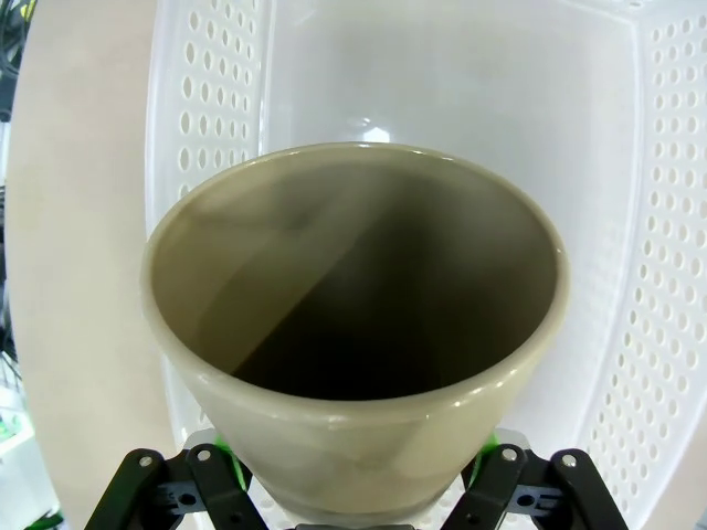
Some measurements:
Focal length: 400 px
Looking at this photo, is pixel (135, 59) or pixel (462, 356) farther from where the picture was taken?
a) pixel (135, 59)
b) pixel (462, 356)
a

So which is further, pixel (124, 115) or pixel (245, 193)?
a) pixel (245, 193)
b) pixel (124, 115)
b

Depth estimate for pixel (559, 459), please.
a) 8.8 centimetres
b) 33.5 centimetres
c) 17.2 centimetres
a

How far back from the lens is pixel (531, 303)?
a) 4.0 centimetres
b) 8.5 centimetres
b

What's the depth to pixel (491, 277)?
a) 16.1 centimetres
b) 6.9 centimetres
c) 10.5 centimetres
c

